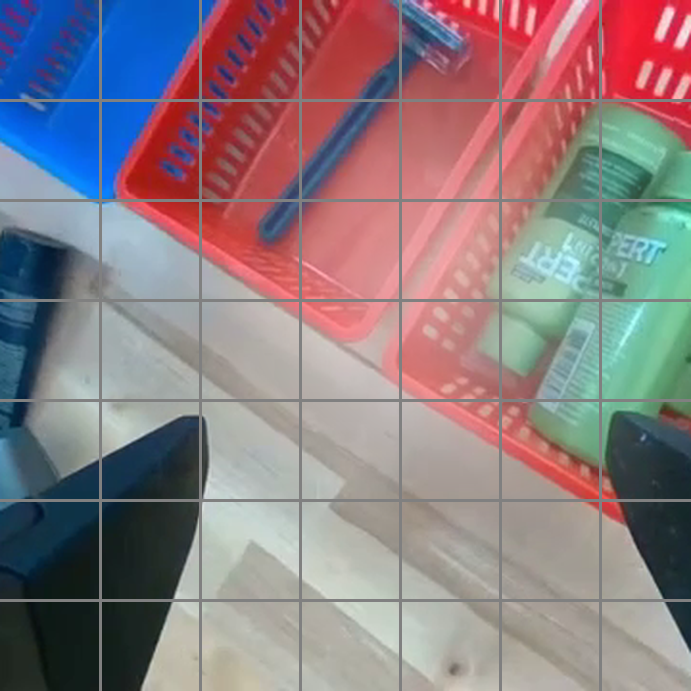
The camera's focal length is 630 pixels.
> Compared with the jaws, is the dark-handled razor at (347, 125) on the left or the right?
left
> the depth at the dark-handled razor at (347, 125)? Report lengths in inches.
10.2
